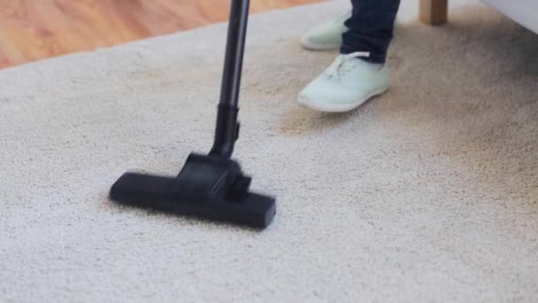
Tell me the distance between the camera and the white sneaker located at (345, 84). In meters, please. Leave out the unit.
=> 2.13
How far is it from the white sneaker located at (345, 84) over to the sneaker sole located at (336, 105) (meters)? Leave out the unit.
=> 0.07
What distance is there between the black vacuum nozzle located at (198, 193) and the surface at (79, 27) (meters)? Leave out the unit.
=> 0.97
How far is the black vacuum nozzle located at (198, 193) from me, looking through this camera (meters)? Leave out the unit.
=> 1.77
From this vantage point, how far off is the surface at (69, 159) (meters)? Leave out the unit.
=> 1.97
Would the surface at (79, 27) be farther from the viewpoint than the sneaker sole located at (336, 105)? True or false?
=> true
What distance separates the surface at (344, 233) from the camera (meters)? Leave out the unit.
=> 1.78
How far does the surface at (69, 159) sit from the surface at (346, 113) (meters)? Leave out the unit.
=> 0.57
